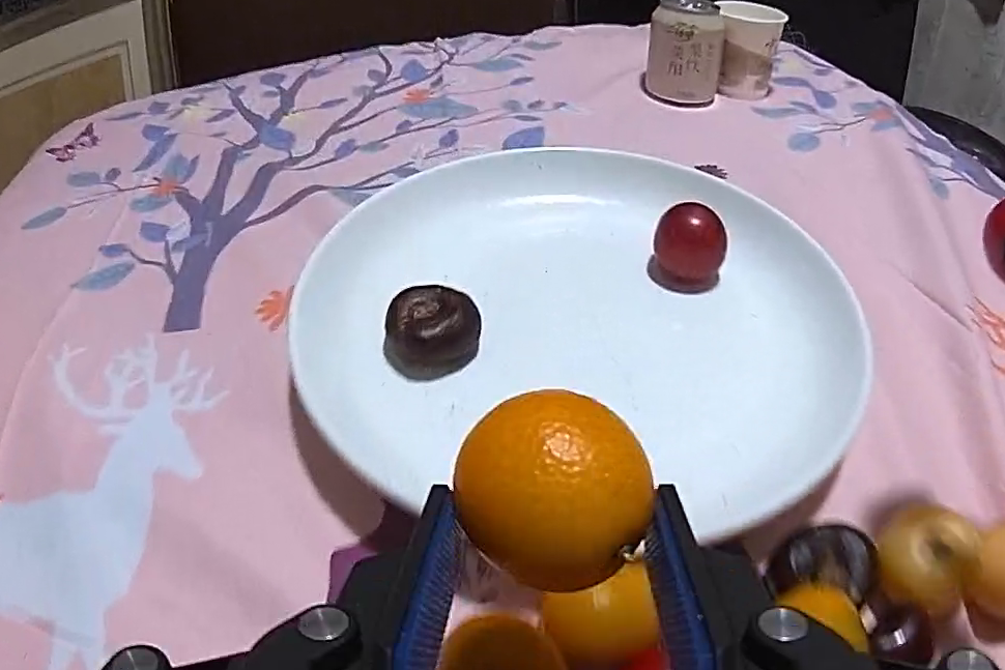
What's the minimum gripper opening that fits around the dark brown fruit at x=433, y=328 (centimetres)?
It measures about 4.0 cm.

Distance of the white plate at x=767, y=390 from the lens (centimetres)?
I'd estimate 27.1 cm.

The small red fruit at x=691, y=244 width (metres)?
That'd be about 0.036 m.

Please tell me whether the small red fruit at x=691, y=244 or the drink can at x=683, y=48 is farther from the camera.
The drink can, it's more distant.

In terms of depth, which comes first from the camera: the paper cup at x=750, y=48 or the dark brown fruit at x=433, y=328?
Should be the dark brown fruit.

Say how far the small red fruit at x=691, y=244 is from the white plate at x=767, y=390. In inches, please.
That's roughly 3.2 in.

